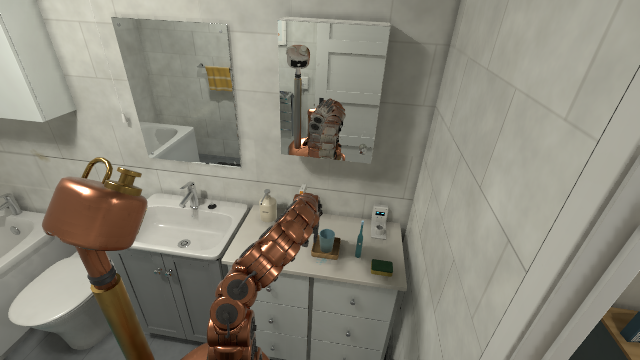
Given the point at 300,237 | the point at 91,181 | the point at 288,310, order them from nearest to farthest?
the point at 91,181
the point at 300,237
the point at 288,310

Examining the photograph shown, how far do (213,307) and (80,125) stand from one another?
60.18 inches

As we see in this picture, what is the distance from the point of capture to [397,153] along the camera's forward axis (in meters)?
1.510

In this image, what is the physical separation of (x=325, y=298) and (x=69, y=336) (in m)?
1.524

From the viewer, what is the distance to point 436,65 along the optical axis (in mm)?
1287

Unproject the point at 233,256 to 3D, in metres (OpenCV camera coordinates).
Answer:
(-0.403, 0.357, 1.447)

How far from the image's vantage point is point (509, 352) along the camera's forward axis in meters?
0.582

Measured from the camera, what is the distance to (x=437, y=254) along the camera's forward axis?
1088 millimetres

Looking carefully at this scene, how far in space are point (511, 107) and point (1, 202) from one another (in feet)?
9.872

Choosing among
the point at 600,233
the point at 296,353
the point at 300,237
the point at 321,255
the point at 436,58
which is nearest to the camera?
the point at 600,233

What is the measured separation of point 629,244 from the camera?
1.370 feet

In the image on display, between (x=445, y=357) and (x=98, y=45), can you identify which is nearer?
(x=445, y=357)

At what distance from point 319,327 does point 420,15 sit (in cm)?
150.2

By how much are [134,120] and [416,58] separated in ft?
4.726

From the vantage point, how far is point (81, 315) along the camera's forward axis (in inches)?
66.88

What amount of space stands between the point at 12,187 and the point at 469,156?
8.914 ft

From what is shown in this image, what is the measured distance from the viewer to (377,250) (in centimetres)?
152.1

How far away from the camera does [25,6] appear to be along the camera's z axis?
1.363 meters

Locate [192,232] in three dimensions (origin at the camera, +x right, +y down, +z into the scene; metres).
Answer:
(-0.730, 0.300, 1.776)

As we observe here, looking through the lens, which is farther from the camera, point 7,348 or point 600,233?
point 7,348

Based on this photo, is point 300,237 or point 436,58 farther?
point 436,58

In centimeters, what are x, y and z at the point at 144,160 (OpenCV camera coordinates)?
(-99.9, -11.1, 176.7)

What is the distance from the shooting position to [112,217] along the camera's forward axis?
20.40 inches
